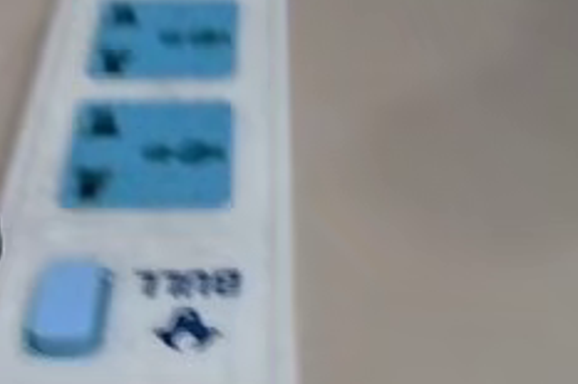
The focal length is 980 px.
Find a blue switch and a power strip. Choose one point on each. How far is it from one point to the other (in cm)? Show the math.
Blue switch: at (68, 310), depth ≈ 16.1 cm
Power strip: at (140, 340), depth ≈ 16.0 cm
Gap in the image plane ≈ 1.3 cm
Depth gap = 16.1 − 16.0 = 0.1 cm
Total distance = √(gap in the image plane² + depth gap²) = √(1.3² + 0.1²) = 1.3 cm
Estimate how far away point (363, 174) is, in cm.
23.9
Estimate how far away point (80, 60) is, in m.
0.217
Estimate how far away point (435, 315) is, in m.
0.208
